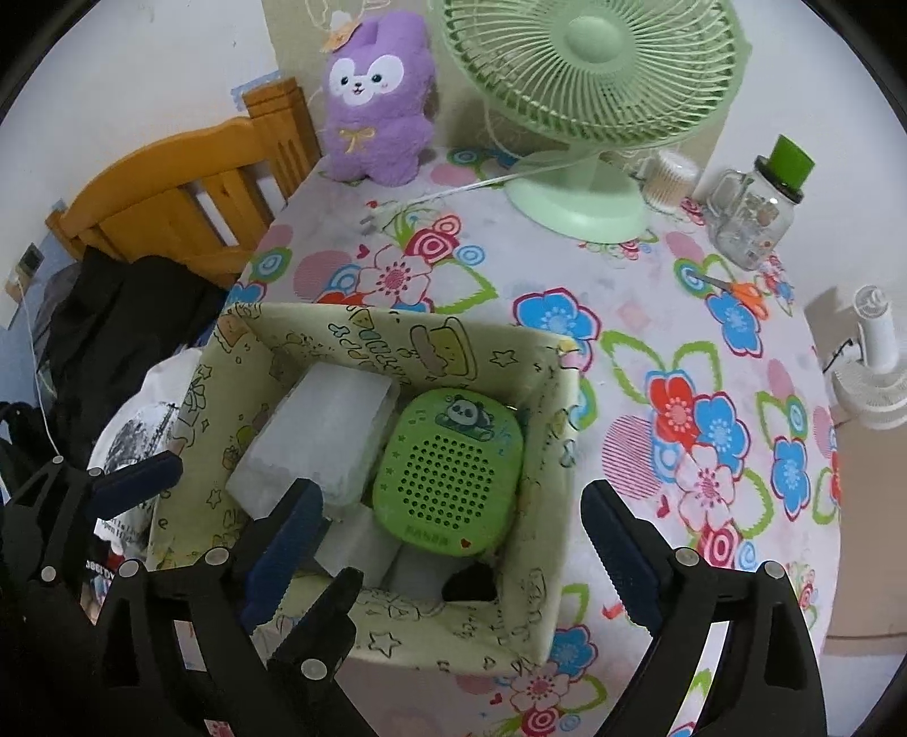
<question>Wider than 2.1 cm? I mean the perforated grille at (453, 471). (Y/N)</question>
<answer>Y</answer>
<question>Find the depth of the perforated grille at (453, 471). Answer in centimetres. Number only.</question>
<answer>18.6</answer>
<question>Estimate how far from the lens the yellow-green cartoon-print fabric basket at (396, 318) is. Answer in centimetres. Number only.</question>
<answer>16.4</answer>
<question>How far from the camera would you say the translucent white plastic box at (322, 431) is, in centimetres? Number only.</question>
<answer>16.4</answer>
